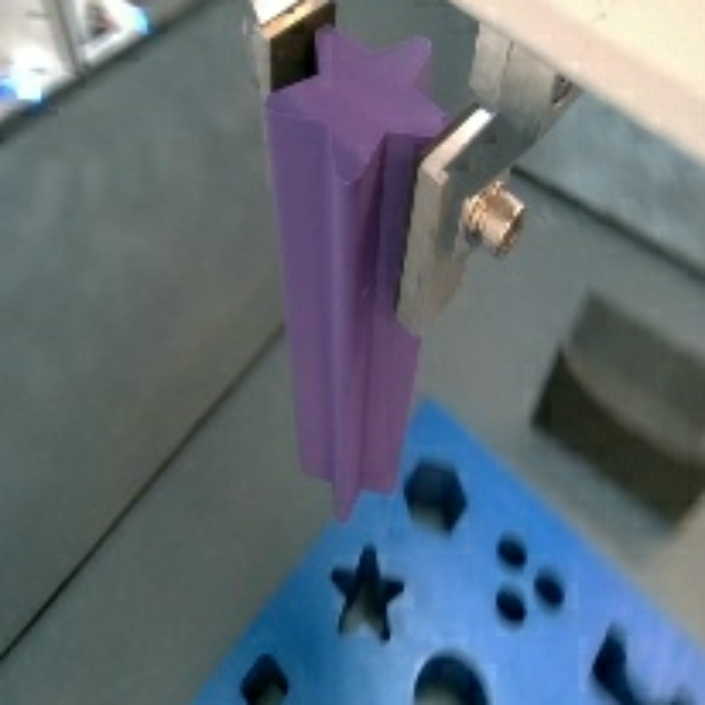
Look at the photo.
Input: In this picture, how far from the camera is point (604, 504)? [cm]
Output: Estimated at 42.3 centimetres.
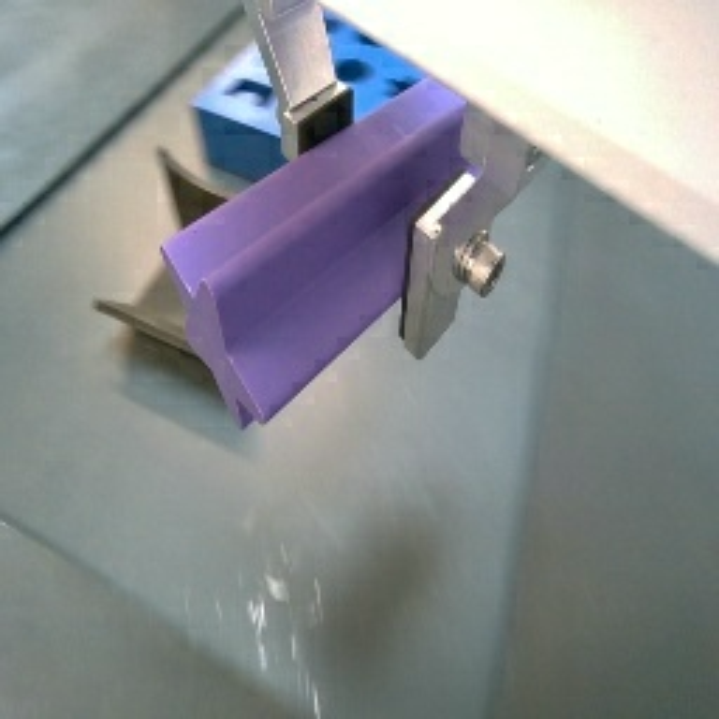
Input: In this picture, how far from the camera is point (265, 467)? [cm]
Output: Estimated at 30.2 centimetres.
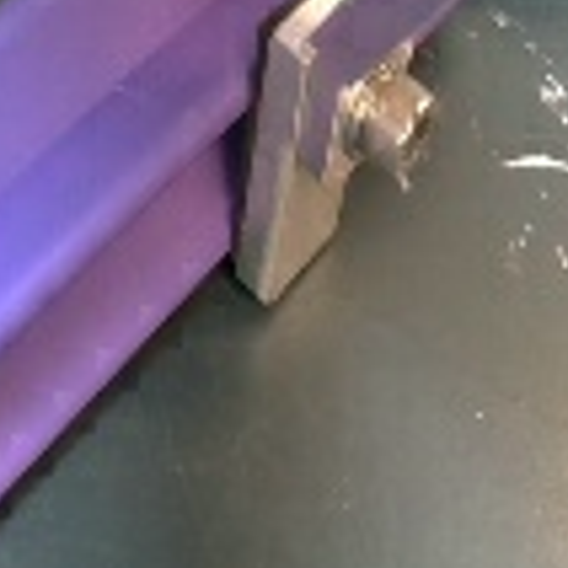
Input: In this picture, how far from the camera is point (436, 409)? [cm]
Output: Estimated at 13.6 centimetres.
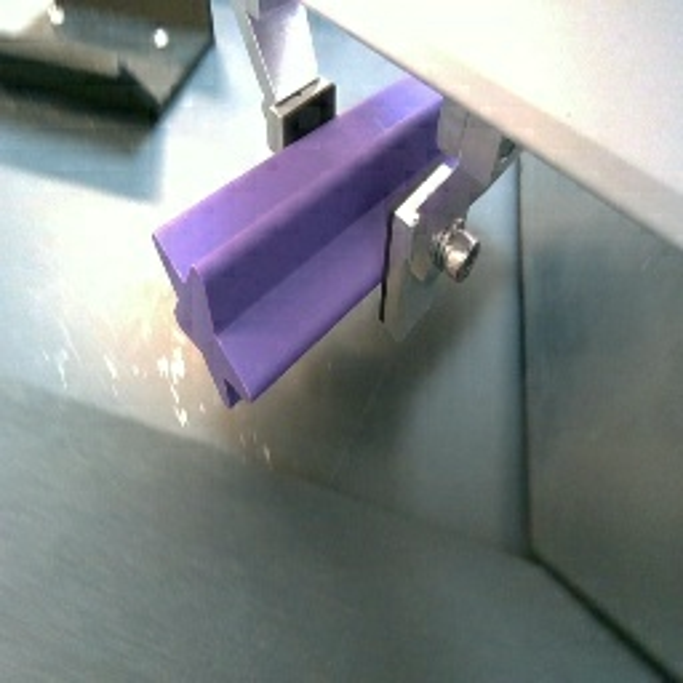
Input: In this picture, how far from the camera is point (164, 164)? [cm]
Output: Estimated at 22.4 centimetres.
